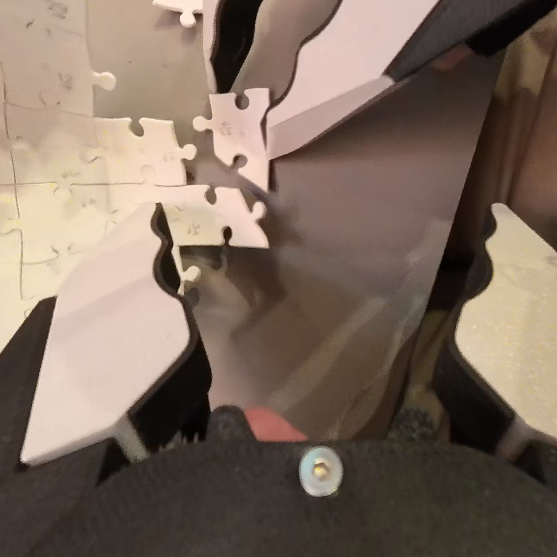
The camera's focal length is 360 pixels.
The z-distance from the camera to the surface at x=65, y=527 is 5 cm.
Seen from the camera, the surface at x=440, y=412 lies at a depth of 14 cm.
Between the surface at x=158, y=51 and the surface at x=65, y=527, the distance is 14 cm.
